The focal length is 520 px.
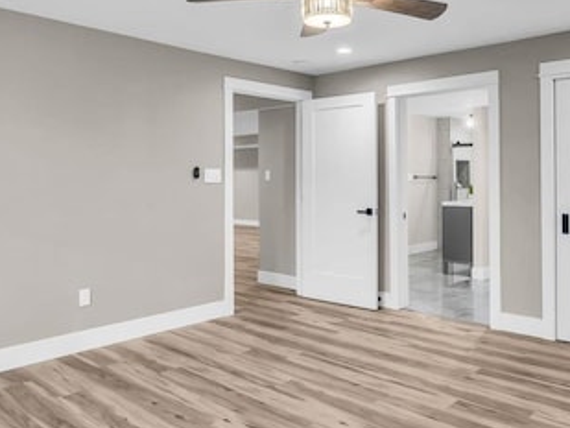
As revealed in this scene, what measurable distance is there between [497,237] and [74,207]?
3.49 m

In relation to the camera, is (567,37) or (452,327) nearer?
(567,37)

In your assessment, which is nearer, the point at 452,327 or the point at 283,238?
the point at 452,327

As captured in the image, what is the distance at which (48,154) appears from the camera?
422 centimetres

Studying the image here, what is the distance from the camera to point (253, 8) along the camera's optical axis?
3615 mm

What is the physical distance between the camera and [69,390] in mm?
3680

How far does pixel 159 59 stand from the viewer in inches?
188

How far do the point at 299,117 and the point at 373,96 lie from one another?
107 centimetres

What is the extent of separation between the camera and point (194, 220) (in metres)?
5.12

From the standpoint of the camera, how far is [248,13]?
375 centimetres

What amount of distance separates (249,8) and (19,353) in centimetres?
295

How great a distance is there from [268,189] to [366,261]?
75.9 inches

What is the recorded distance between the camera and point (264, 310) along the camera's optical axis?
554 centimetres

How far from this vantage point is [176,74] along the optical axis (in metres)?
4.88

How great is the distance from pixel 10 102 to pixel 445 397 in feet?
11.8

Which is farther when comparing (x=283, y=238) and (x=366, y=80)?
(x=283, y=238)

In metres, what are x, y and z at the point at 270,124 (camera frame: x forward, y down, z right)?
(6.75, -1.17, -0.15)

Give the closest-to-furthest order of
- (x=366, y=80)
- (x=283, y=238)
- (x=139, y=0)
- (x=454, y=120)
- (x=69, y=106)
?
1. (x=139, y=0)
2. (x=69, y=106)
3. (x=366, y=80)
4. (x=283, y=238)
5. (x=454, y=120)

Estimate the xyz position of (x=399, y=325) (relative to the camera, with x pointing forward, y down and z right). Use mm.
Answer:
(4800, 1011, 1074)

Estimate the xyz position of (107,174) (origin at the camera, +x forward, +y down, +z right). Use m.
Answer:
(4.54, -0.35, -1.41)

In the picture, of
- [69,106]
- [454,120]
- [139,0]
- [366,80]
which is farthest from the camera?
[454,120]

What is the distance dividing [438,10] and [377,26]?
147 cm

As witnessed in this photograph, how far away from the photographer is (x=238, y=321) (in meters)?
5.16
